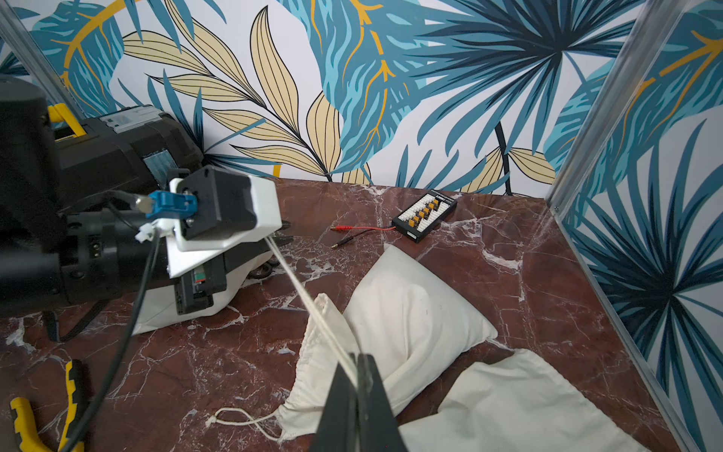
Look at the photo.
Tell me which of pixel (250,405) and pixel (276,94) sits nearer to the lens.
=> pixel (250,405)
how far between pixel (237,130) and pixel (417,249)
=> ~51.3 cm
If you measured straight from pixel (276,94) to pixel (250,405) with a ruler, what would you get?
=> ~54.5 cm
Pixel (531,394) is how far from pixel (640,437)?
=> ~14.8 cm
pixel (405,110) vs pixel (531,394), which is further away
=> pixel (405,110)
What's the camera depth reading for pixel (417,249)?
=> ~49.0 cm
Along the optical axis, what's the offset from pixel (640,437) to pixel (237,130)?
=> ~35.4 cm
